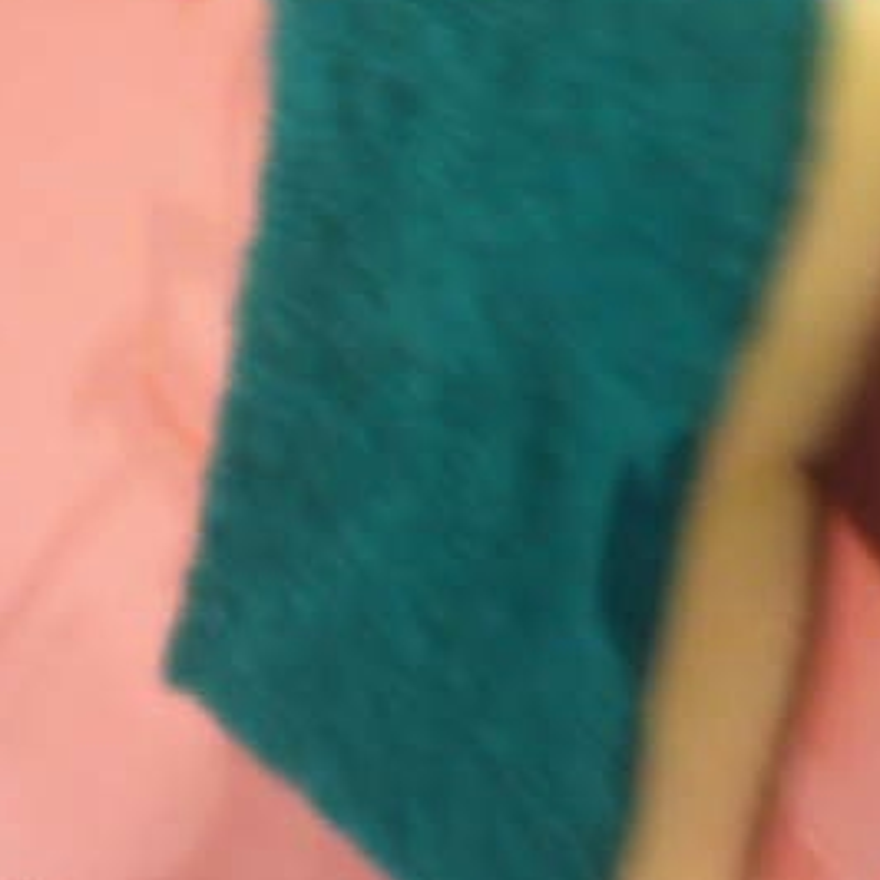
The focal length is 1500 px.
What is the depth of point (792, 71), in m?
0.119
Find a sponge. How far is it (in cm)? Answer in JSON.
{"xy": [597, 153], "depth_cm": 13.2}
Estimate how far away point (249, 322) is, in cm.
16.6
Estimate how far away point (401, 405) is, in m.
0.152
